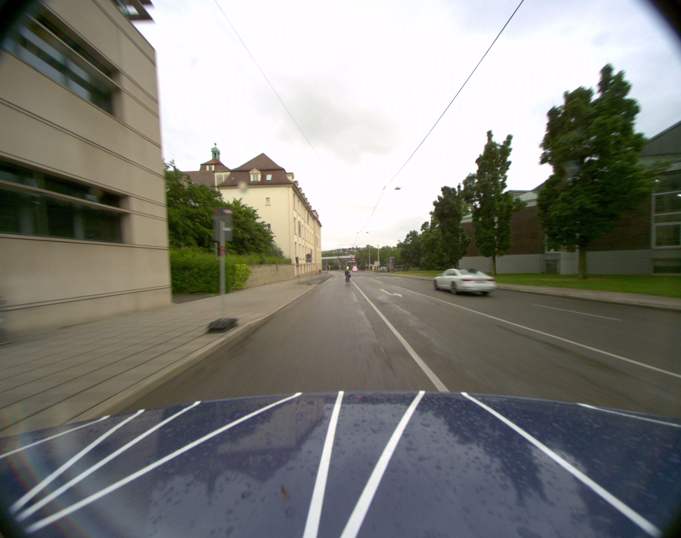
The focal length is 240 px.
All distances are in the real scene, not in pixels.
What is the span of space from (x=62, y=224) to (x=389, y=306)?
11098 mm

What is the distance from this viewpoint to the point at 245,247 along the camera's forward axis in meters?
27.0

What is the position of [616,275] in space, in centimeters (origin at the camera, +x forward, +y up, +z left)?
(2120, -31, -2432)

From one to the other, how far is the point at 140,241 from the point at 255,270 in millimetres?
13313

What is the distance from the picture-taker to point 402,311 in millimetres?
9239

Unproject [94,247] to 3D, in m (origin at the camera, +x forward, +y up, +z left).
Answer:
(7.21, 0.73, 7.45)

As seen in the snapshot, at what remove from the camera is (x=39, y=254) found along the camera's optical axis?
5.89 meters

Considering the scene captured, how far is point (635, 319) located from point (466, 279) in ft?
18.5

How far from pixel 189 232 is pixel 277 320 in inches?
587

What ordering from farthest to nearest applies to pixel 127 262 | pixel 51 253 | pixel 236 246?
1. pixel 236 246
2. pixel 127 262
3. pixel 51 253

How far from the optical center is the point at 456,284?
1322 centimetres

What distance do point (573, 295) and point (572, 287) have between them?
3040mm

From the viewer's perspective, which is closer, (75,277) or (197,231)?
(75,277)

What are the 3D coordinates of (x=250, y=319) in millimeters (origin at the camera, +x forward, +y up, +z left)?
(8243, -1637, 3156)

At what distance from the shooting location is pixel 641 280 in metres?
16.8

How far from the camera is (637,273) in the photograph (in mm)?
20374

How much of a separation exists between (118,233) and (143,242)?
72 cm

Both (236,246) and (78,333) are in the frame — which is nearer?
(78,333)

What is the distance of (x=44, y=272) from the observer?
5.98m

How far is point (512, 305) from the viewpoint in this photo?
34.7 feet

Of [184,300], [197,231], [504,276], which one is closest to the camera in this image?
[184,300]

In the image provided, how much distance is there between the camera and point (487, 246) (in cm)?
2767
